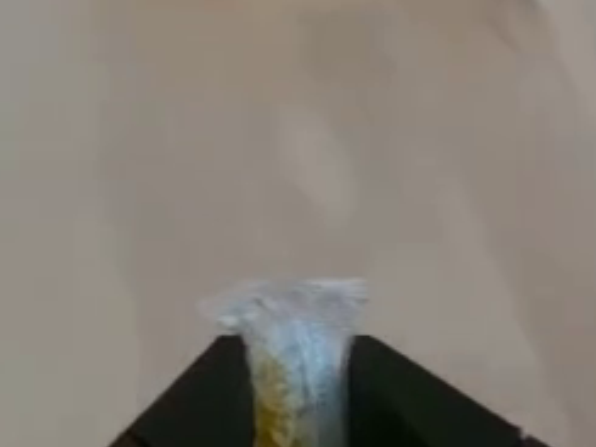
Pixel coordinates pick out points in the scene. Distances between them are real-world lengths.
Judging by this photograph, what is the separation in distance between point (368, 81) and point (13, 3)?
0.097 m

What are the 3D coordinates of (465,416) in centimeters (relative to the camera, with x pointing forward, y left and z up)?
(8.0, -1.6, -1.9)

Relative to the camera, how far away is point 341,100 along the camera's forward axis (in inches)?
8.44

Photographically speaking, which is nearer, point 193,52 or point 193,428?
point 193,428

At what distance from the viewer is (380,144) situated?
0.212m

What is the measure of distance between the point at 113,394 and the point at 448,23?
0.477 feet

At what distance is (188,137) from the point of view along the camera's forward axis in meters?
0.197

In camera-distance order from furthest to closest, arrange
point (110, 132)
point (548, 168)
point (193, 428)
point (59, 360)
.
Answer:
point (548, 168) → point (110, 132) → point (59, 360) → point (193, 428)

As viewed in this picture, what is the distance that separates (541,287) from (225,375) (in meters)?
0.135

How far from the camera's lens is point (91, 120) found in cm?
19.1

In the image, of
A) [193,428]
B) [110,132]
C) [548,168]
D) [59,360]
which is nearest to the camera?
[193,428]

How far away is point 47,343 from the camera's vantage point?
0.542 feet

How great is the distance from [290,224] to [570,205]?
0.078 m

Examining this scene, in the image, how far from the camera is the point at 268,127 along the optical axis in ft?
0.672

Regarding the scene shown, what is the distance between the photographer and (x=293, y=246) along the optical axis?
0.627 ft

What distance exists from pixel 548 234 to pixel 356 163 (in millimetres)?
53

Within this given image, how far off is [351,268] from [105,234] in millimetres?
59

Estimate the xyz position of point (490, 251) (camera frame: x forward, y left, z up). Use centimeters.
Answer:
(20.5, -4.8, -0.7)

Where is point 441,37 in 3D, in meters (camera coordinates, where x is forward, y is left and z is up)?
(0.233, -0.041, 0.054)

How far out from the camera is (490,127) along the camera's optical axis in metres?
0.224

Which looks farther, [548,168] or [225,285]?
[548,168]

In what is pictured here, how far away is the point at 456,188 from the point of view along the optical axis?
8.34 inches
